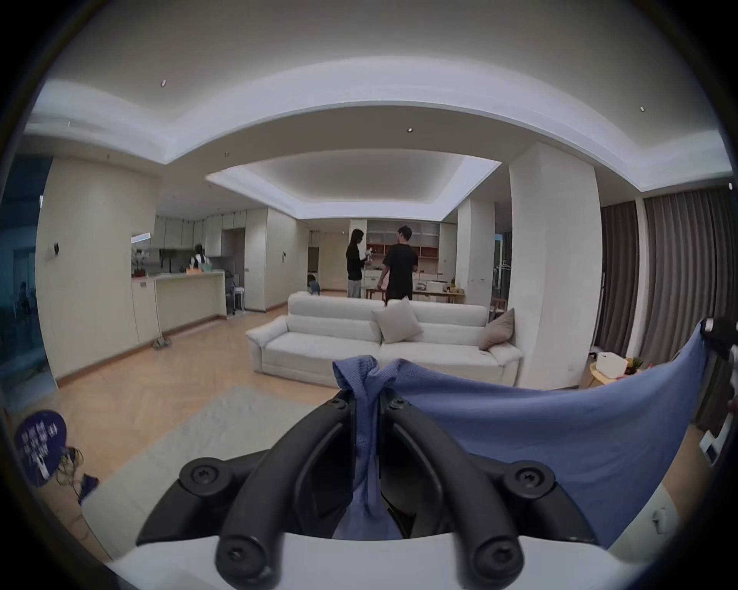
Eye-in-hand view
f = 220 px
Estimate the camera's range to pixel (223,251).
A. 2.6 meters
B. 4.7 meters
C. 1.4 meters
D. 0.8 meters
-> B
Is pixel (221,293) less than 2.3 meters away from where the picture was taken?
A. No
B. Yes
-> A
What's the distance from my viewpoint to pixel (318,199)?
A. 4.9 meters
B. 2.4 meters
-> A
Distance between pixel (221,293) and pixel (223,251) please
A. 3.3 meters
B. 1.7 meters
C. 0.9 meters
-> B
